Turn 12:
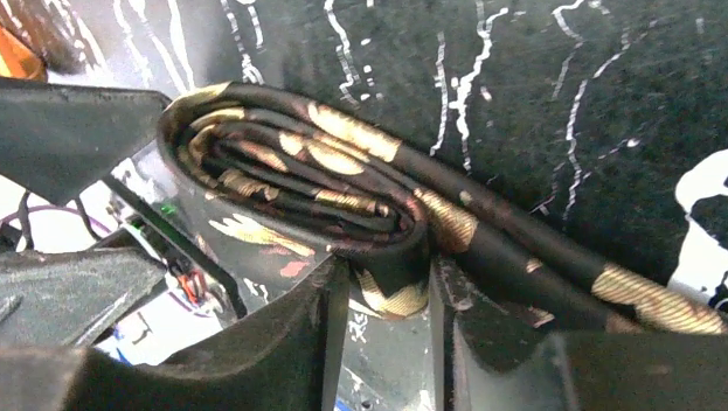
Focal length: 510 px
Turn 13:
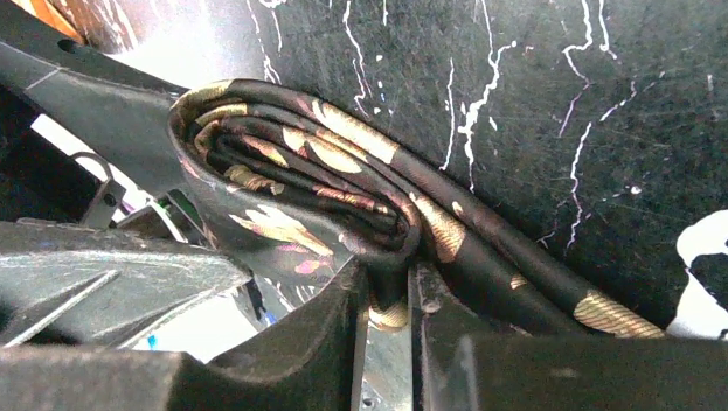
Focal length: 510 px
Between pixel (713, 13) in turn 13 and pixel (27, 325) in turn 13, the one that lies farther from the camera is pixel (27, 325) in turn 13.
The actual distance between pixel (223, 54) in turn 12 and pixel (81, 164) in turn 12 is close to 9.0 centimetres.
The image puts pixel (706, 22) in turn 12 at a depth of 7.3 centimetres.
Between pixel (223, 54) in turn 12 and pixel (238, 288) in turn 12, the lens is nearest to pixel (223, 54) in turn 12.
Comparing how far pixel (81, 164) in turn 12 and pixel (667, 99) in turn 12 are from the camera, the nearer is pixel (667, 99) in turn 12.
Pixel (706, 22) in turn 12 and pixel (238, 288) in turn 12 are 33.3 centimetres apart.
